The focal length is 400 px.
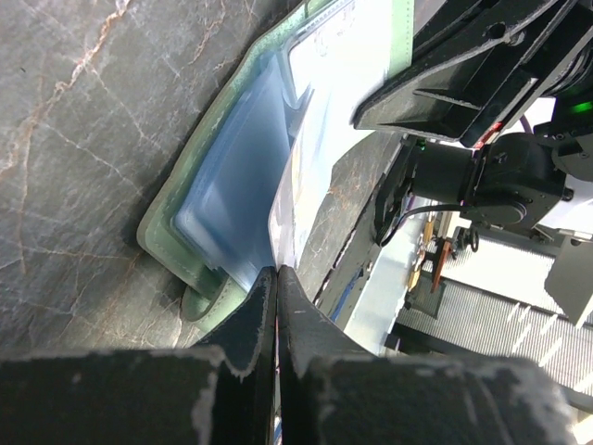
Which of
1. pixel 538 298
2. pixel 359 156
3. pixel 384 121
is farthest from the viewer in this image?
pixel 538 298

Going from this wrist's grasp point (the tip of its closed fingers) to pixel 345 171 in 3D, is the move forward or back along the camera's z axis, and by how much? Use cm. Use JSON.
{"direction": "forward", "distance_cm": 12.6}

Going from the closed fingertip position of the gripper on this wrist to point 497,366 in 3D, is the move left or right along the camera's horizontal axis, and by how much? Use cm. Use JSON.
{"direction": "right", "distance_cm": 2.4}

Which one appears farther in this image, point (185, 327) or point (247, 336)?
point (185, 327)

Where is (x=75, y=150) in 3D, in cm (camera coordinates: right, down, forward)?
(-5.0, -1.6, 8.9)

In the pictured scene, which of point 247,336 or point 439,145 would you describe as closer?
point 247,336

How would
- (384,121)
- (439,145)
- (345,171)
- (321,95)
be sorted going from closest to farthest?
1. (321,95)
2. (384,121)
3. (345,171)
4. (439,145)

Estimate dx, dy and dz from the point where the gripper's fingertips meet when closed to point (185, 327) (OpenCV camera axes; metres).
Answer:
(-0.035, 0.021, 0.002)

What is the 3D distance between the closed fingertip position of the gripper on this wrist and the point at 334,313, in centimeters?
22.4

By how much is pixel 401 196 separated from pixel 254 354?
1.232 ft

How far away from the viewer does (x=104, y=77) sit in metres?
0.090

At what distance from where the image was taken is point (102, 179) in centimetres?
9.8

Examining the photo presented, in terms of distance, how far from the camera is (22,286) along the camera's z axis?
8.6cm

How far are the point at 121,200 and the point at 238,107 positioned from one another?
0.169 feet

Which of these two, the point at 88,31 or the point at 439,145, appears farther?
the point at 439,145

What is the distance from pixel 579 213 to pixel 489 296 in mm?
4175

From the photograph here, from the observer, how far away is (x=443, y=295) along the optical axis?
4.136 metres

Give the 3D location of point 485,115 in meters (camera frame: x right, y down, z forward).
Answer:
(0.107, -0.060, 0.229)

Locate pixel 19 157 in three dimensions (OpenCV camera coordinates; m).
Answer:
(-0.056, -0.013, 0.078)

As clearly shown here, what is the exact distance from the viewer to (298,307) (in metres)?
0.101

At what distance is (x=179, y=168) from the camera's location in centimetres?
12.0

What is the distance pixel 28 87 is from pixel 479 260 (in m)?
4.412

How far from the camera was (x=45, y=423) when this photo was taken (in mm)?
29

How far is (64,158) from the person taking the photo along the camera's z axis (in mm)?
87

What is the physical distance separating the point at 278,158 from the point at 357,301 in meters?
0.290

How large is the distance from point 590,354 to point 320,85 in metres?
5.039

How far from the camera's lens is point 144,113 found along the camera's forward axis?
0.104 meters
